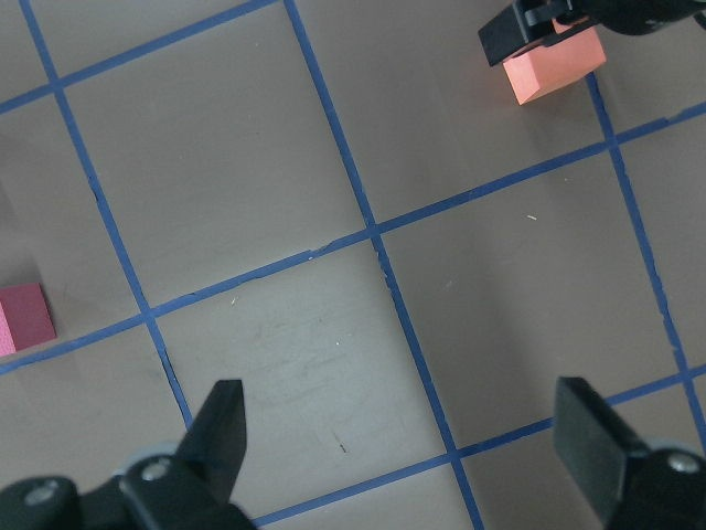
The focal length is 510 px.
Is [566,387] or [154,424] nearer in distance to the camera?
[566,387]

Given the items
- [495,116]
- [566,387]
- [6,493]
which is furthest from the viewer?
[495,116]

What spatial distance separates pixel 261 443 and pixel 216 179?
26.2 cm

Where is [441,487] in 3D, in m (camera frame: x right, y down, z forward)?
(0.083, 0.213, 0.495)

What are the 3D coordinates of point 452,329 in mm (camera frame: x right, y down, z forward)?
(93, 60, 494)

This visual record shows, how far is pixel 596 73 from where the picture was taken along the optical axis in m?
0.49

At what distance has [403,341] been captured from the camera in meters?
0.49

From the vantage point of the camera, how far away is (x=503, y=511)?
1.620 ft

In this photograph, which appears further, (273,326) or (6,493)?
(273,326)

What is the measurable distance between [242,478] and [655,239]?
1.516ft

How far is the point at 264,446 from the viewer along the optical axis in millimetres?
501

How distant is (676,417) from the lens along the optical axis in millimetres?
487

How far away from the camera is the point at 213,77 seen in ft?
1.63

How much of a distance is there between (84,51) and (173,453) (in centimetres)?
51.8

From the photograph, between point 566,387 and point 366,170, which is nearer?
point 566,387

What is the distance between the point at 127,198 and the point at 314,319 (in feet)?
0.72

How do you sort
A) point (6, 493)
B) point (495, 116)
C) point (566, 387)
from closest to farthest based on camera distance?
point (6, 493), point (566, 387), point (495, 116)

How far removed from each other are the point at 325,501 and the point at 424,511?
0.10m

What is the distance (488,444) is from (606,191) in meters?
0.27

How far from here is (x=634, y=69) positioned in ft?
1.60

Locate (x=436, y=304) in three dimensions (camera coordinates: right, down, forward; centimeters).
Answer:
(7.7, 3.6, 49.4)

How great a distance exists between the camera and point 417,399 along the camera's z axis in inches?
19.50

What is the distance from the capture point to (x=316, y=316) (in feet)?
1.63
